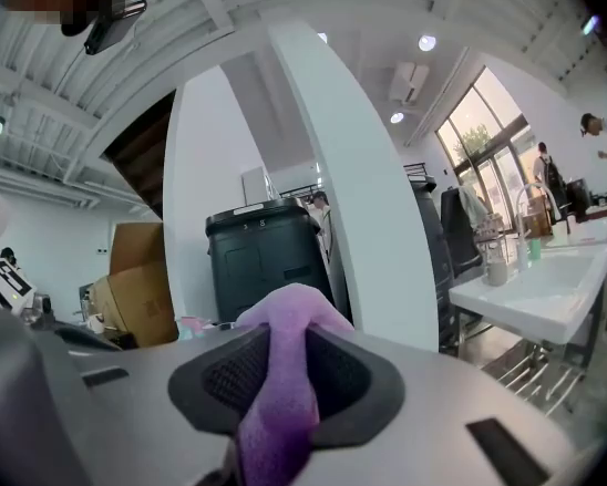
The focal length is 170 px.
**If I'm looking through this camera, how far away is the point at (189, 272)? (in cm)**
Around 75.0 cm.

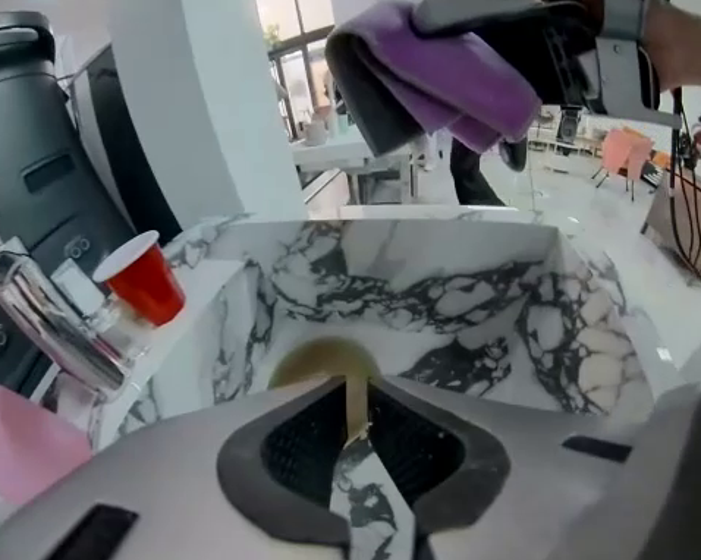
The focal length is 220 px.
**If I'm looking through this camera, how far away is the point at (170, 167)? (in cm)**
Around 34.2 cm.

